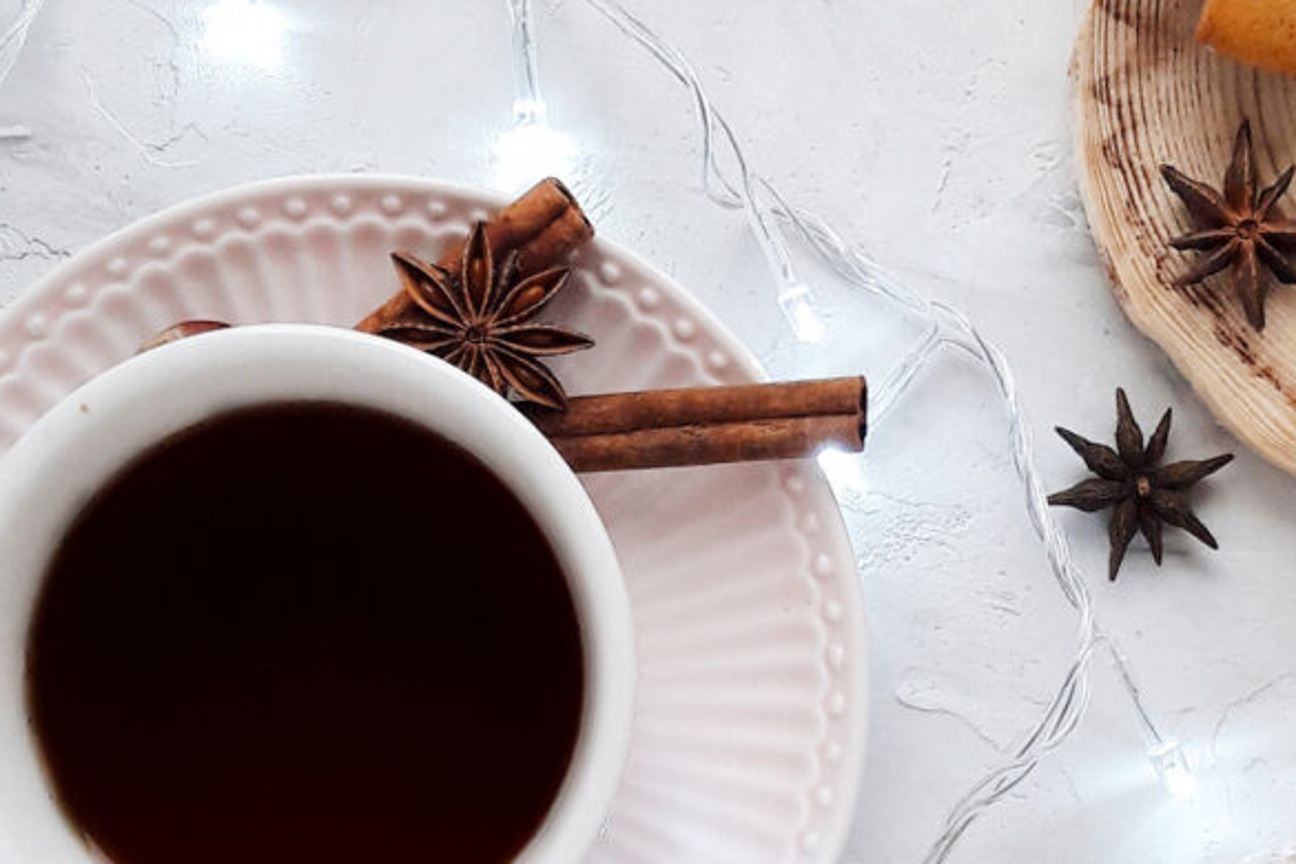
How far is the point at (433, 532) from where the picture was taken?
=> about 351 mm
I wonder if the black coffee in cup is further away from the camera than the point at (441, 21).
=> nope
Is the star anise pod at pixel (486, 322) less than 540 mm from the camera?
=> yep
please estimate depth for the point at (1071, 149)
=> about 414 mm
